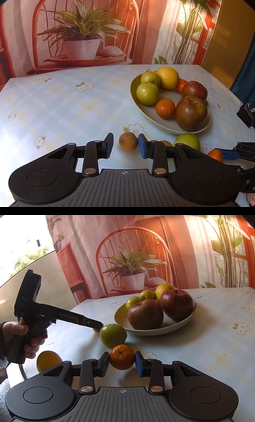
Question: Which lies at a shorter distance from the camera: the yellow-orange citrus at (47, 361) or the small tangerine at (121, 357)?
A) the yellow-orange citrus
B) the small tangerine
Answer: B

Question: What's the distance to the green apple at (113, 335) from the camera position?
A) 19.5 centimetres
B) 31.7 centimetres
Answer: A

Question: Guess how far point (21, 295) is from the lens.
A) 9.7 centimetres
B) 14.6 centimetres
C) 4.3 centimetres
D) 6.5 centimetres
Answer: B

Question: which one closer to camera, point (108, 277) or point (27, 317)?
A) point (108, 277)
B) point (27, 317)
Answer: B

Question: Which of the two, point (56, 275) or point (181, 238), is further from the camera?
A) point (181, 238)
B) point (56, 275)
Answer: B

